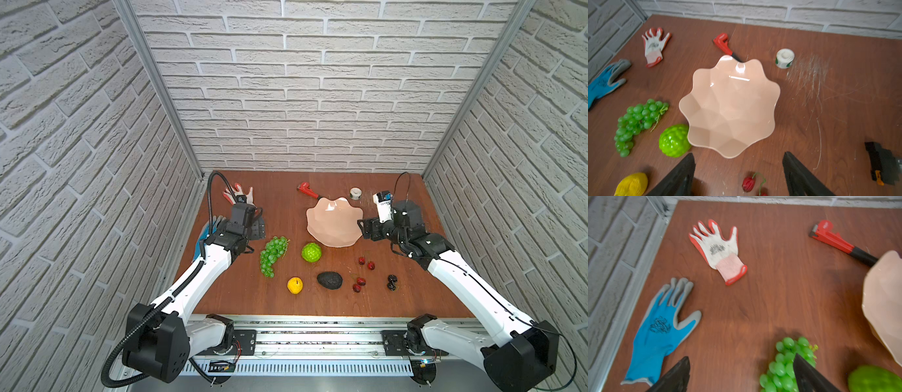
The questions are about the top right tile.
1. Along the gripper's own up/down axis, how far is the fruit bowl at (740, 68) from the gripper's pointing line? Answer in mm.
up by 7 millimetres
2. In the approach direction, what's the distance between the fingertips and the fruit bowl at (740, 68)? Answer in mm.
275 millimetres
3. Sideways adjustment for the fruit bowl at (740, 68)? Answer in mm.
right by 7 millimetres
